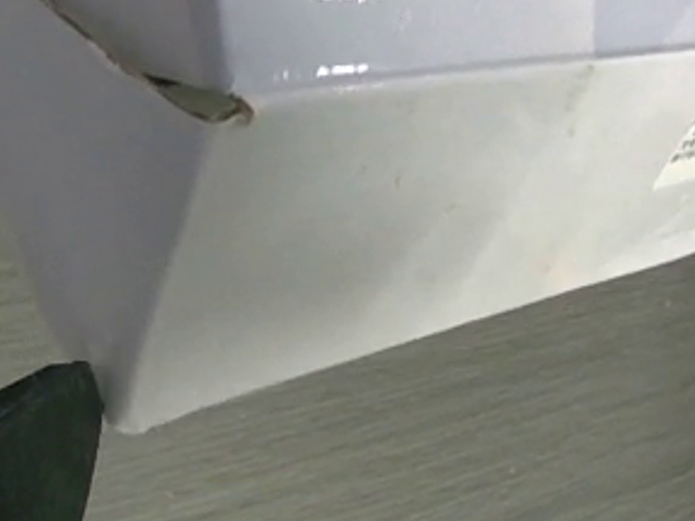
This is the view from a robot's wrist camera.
Input: Which is farther from the spot the photo was taken from, pixel (357, 304) or pixel (144, 129)?
Output: Pixel (357, 304).
Input: Which is farther from the spot the photo was taken from, pixel (504, 442) or pixel (652, 248)?
Output: Pixel (504, 442).
Input: Which is farther from the spot the photo was taken from, pixel (107, 505) or pixel (609, 323)?
Output: Pixel (609, 323).
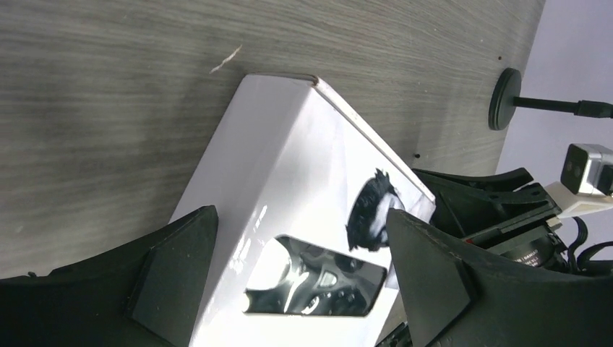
Input: Which is farther from the spot the photo was taken from, pixel (230, 165) or pixel (320, 275)?
Output: Pixel (320, 275).
Input: Which is farther from the spot the photo was taken from, pixel (504, 189) or pixel (195, 92)?
Output: Pixel (504, 189).
